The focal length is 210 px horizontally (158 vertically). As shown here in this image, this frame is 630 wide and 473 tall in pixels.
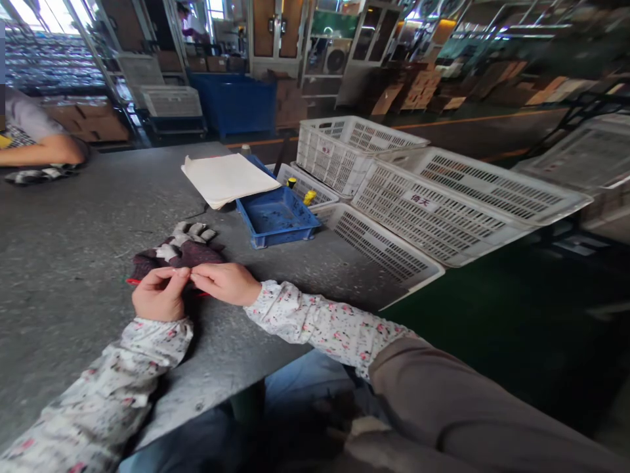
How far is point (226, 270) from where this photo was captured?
0.270 m

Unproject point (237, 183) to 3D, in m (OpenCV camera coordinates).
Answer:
(-0.185, -0.167, 0.463)

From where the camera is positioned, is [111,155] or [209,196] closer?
[209,196]

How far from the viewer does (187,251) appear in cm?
32.0

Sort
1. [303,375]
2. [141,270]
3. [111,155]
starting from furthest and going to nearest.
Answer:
[111,155], [303,375], [141,270]

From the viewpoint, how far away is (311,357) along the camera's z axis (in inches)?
16.84

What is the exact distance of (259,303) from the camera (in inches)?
10.88

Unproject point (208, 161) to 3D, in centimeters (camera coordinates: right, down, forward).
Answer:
(-29.3, -27.4, 52.0)

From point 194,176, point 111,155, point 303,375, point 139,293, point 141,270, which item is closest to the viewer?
point 139,293

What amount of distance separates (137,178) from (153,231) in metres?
0.299

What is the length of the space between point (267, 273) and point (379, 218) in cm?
78.1

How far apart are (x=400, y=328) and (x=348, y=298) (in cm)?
10.1

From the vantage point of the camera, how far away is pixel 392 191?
36.66 inches

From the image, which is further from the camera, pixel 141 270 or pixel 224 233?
pixel 224 233

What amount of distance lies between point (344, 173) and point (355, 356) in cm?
102.8

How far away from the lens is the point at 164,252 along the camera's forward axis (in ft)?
1.074

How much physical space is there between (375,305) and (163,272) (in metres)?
0.349

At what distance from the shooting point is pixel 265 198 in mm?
518

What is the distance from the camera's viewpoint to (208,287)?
0.261m

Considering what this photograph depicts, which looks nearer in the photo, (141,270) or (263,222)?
(141,270)

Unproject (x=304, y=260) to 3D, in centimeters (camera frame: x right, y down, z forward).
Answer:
(-2.6, 6.5, 42.1)

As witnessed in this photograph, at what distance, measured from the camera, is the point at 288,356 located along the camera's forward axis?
295 mm

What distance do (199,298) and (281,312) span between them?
5.72 inches
